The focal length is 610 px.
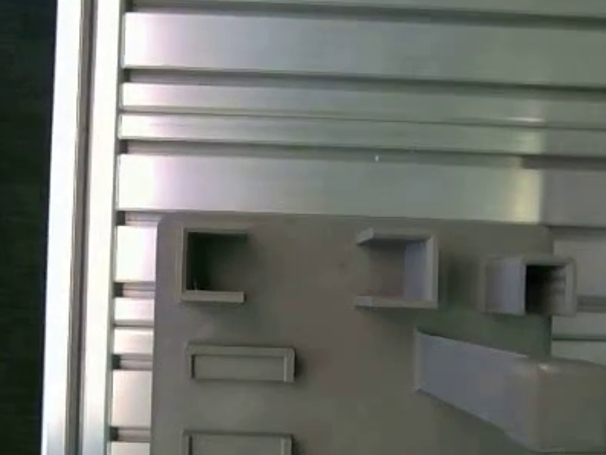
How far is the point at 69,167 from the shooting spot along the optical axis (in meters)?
0.327

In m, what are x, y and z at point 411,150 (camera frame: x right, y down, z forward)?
(0.060, -0.043, 0.353)

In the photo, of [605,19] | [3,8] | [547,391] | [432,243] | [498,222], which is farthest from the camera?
[3,8]

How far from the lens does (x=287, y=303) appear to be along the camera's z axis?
327 millimetres

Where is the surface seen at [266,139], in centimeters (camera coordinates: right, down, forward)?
(-2.1, -4.9, 34.3)

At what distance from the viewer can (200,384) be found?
315 millimetres

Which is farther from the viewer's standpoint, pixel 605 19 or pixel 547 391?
pixel 605 19

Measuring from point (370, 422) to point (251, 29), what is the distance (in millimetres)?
227

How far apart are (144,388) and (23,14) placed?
1122 mm

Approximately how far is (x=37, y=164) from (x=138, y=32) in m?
0.928

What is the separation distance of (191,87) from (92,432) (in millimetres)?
200

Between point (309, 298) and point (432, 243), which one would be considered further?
point (309, 298)

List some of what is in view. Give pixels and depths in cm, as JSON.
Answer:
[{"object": "ribbed aluminium table", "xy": [402, 48], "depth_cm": 35.7}]

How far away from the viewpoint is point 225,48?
13.58 inches

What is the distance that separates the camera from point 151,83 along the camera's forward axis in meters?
0.341

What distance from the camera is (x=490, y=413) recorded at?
24.0 cm

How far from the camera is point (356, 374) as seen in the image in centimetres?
32.8

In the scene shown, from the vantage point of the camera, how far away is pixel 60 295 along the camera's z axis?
1.048 ft
